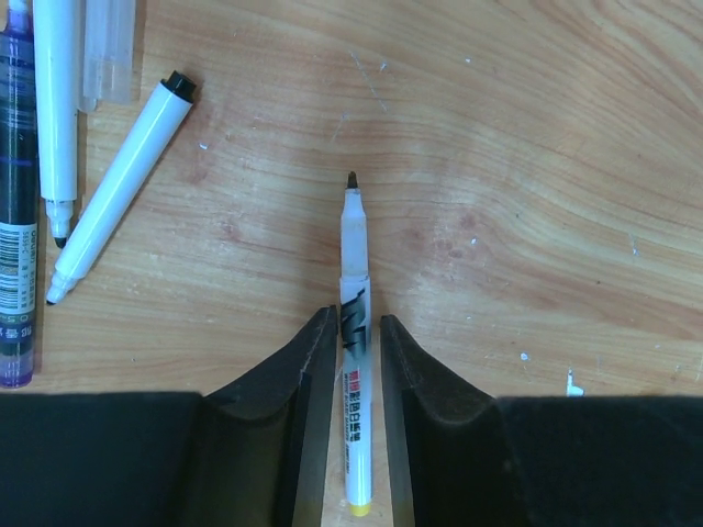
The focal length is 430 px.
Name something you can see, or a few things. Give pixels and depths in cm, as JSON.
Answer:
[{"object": "white pen", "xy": [354, 331], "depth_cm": 14.5}]

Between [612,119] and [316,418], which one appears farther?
[612,119]

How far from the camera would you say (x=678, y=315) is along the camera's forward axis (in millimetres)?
161

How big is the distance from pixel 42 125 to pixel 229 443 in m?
0.120

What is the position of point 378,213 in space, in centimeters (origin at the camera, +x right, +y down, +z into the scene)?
(0.7, -1.8, 14.1)

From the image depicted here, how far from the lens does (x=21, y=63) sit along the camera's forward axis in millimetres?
114

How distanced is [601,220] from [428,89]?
2.94 inches

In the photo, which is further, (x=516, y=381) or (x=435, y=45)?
(x=516, y=381)

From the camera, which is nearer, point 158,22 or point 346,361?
point 158,22

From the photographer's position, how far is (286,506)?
71 mm

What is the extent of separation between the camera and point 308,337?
114 mm

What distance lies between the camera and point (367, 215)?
0.141 meters

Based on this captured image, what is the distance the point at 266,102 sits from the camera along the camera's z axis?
12.8 cm

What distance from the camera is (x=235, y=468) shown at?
4.7 centimetres

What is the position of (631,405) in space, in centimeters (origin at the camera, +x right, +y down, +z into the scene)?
(2.2, 1.1, 3.4)

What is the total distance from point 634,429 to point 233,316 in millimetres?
133

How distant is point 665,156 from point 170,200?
162mm

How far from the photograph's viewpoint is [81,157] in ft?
0.421
